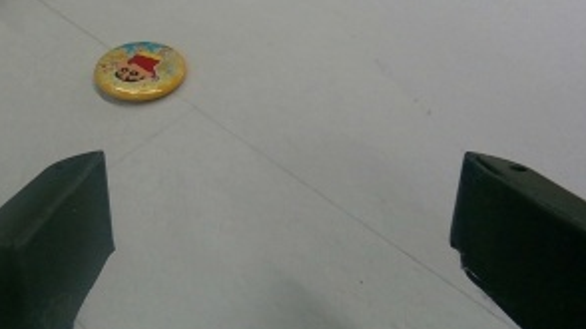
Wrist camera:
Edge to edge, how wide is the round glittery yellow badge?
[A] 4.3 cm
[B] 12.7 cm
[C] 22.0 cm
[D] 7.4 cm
[A] 4.3 cm

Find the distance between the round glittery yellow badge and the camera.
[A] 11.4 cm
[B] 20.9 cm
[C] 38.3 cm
[B] 20.9 cm

